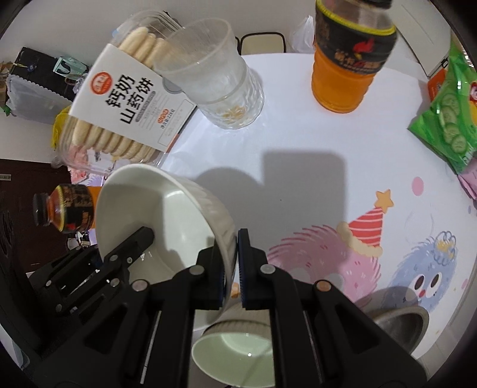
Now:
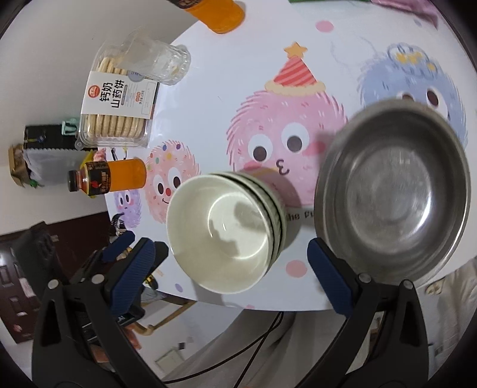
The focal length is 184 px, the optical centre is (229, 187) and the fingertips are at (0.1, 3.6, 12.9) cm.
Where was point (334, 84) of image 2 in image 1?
[388, 254]
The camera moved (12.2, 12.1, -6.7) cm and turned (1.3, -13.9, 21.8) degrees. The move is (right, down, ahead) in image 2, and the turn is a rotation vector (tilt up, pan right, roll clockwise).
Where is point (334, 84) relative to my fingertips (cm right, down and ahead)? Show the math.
Match in image 1: (388, 254)
Lens distortion: too large to triangulate
Estimated depth ~ 16.3 cm
Right of the camera ~ 12.2 cm
Down from the camera ~ -12.0 cm
From the fingertips = (right, down, depth) - fingertips = (12.2, -12.0, 16.3) - (0.1, 3.6, 12.9) = (12.1, -15.6, 3.4) cm
Is that point where the fingertips would close? no
